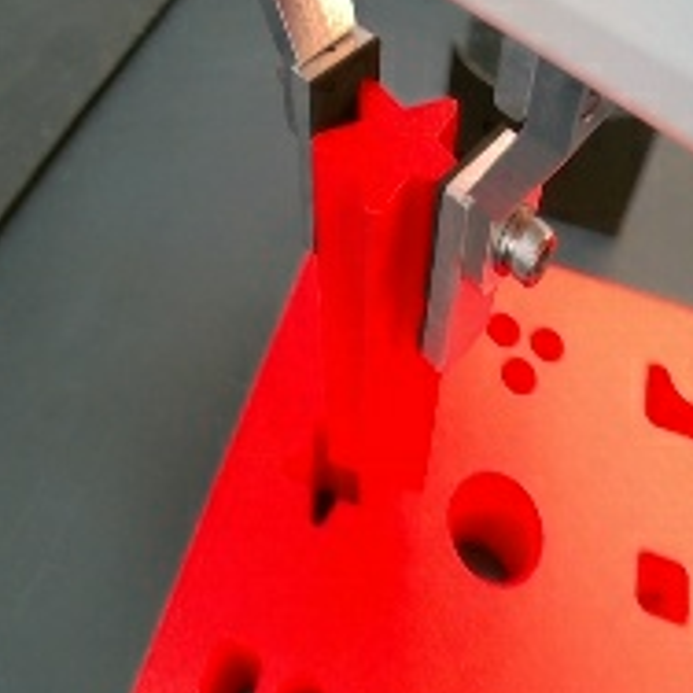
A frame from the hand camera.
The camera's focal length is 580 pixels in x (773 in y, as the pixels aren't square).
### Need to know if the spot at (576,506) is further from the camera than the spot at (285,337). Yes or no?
no

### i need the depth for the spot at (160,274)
0.346 metres

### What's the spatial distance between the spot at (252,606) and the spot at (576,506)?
0.126 metres

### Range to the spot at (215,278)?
0.344 metres

